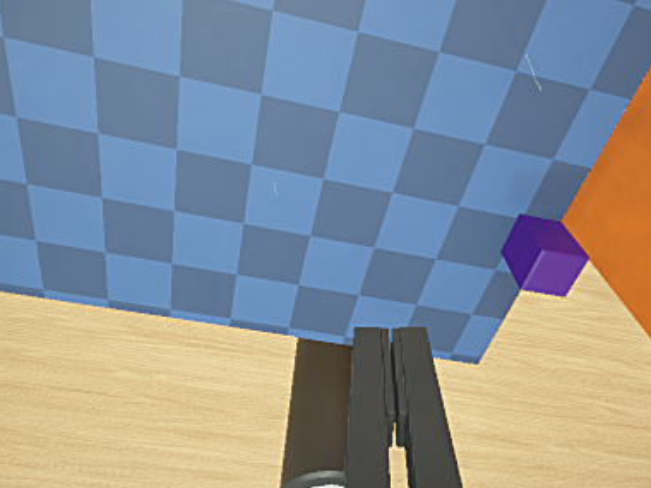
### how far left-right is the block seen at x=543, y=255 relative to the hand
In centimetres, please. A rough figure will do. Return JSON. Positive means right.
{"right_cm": 8}

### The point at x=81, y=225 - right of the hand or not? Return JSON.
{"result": false}

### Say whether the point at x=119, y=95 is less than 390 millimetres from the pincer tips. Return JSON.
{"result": true}

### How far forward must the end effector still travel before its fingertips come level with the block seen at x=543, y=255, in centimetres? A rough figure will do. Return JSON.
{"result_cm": 8}

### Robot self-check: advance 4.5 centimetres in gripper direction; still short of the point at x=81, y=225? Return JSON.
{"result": true}

